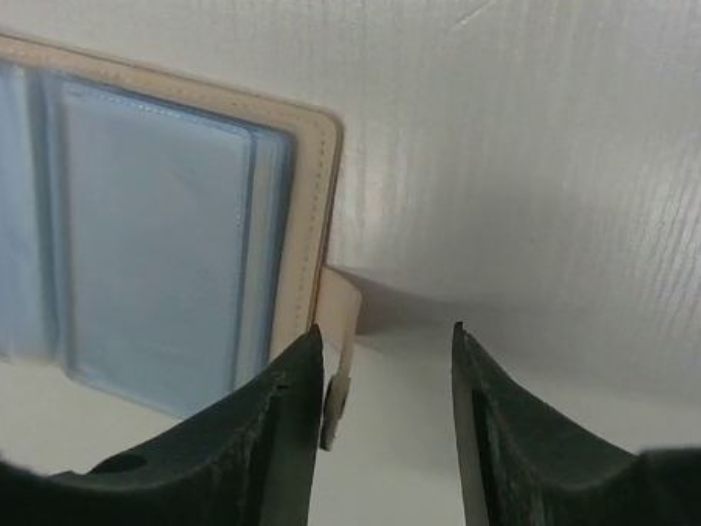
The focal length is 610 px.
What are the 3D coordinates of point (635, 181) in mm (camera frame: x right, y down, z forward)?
(66, -19, 135)

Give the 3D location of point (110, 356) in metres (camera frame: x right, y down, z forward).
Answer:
(-0.075, 0.030, 0.199)

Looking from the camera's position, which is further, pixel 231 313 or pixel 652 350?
pixel 231 313

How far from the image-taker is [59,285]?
0.636ft

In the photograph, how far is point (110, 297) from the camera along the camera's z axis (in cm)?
18.9

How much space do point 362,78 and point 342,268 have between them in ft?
0.166

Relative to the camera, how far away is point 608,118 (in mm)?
132

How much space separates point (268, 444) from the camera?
0.093 meters

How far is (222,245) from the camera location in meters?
0.169

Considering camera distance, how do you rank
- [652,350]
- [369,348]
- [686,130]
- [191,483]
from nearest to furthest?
[191,483] < [686,130] < [652,350] < [369,348]

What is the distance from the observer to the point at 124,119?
0.166 metres

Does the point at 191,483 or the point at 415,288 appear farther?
the point at 415,288

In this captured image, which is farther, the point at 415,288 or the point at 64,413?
the point at 64,413

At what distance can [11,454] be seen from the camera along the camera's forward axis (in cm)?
24.1

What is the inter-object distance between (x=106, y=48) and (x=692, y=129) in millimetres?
146

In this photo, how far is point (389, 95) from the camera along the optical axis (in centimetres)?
14.5

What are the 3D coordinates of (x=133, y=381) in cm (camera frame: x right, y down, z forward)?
(-6.8, 3.8, 20.0)

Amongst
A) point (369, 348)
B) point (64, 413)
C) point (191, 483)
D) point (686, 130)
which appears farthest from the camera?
point (64, 413)

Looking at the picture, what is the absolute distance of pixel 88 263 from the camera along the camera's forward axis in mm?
187

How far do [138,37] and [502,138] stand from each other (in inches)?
3.78

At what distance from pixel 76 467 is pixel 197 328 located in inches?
3.65

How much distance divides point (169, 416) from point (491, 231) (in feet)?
0.414

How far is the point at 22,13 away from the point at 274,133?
3.05 inches
